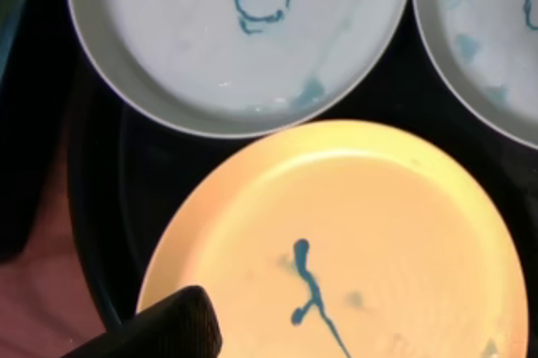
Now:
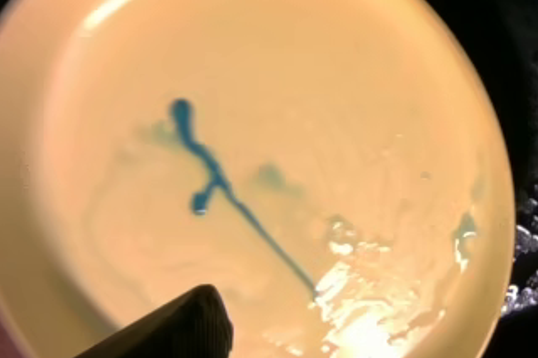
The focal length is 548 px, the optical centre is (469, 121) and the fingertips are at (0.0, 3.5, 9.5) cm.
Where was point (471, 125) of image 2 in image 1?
[502, 273]
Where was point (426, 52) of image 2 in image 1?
[477, 223]
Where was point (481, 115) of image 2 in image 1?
[510, 264]
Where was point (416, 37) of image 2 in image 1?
[470, 213]
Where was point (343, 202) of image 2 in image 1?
[404, 325]
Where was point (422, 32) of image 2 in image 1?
[476, 210]
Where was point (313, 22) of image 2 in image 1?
[405, 197]
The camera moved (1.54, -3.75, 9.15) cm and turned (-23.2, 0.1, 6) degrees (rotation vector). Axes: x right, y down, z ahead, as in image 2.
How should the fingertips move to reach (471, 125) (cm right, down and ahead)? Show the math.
Same point in image 1: (502, 273)
Lens distortion: small
Without the rotation = (502, 273) rotated by (23.2, -0.1, -6) degrees = (504, 43)
Shift in y = 43 - 125 = -82 px
Pixels from centre = 43 - 121 = -78 px
Depth = (focal length * move down - pixels from centre * move ahead) / shift = (548 * (-3.75) - (-78) * 9.15) / (-82) = (-2055 - (-713.7)) / (-82) = -1341.3 / (-82) = 16.4 cm
Right of the camera = (x - centre x) * depth / focal length = (471 - 469) * 16.4 / 548 = 0.1 cm
Down from the camera = (y - centre y) * depth / focal length = (125 - 121) * 16.4 / 548 = 0.1 cm
Offset = (right, down, depth) - fingertips = (0.1, 0.1, 16.4) - (0.0, 3.5, 9.5) = (0.1, -3.4, 6.9) cm
Is that point where the fingertips would close? no
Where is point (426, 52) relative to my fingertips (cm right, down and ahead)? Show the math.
Same point in image 1: (477, 223)
Lens distortion: small
Without the rotation = (477, 223) rotated by (23.2, -0.1, -6) degrees = (475, -3)
Shift in y = -3 - 52 = -55 px
Pixels from centre = -3 - 121 = -124 px
Depth = (focal length * move down - pixels from centre * move ahead) / shift = (548 * (-3.75) - (-124) * 9.15) / (-55) = (-2055 - (-1134.6)) / (-55) = -920.4 / (-55) = 16.7 cm
Right of the camera = (x - centre x) * depth / focal length = (426 - 469) * 16.7 / 548 = -1.3 cm
Down from the camera = (y - centre y) * depth / focal length = (52 - 121) * 16.7 / 548 = -2.1 cm
Offset = (right, down, depth) - fingertips = (-1.3, -2.1, 16.7) - (0.0, 3.5, 9.5) = (-1.3, -5.6, 7.2) cm
Is that point where the fingertips would close? no
